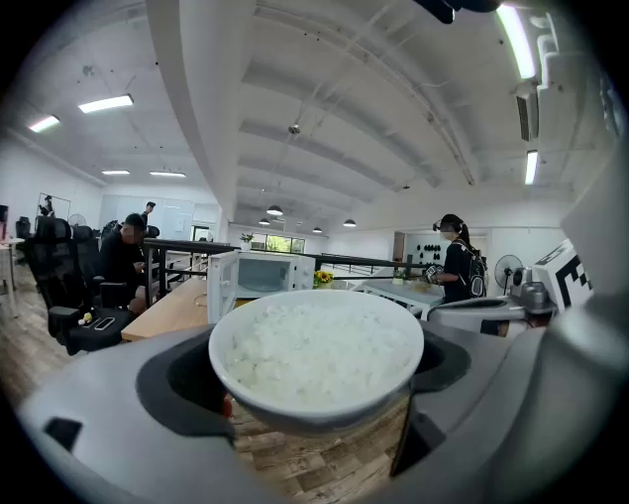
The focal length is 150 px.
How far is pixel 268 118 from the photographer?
2475mm

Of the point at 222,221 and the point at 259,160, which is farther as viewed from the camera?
the point at 222,221

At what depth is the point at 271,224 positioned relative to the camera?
21.197 ft

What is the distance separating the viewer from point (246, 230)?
600.8cm

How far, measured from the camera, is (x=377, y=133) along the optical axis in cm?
253.4

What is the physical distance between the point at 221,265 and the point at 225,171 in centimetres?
346.4

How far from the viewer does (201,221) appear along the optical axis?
4.306 m

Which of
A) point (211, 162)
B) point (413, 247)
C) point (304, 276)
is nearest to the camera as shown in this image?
point (304, 276)

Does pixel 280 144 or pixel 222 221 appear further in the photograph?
pixel 222 221

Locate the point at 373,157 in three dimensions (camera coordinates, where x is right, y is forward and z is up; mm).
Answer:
(1574, 3435, 2516)

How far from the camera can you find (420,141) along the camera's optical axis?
8.111 ft

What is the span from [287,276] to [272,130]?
3.707m

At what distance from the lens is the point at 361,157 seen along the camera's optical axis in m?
3.539

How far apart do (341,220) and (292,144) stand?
4.043 metres

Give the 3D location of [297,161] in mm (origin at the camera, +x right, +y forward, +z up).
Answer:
(-482, 3889, 2599)

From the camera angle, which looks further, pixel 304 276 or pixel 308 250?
pixel 308 250

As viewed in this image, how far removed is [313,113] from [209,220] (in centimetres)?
446.4

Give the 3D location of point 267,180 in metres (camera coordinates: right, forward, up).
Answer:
(-1.575, 4.665, 2.437)

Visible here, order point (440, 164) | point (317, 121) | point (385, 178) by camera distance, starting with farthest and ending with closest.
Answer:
point (385, 178)
point (440, 164)
point (317, 121)

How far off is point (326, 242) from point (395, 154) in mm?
4714

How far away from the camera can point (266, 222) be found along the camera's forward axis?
6237 millimetres

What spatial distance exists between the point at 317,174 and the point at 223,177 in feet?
9.202

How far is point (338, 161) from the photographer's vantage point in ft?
12.050
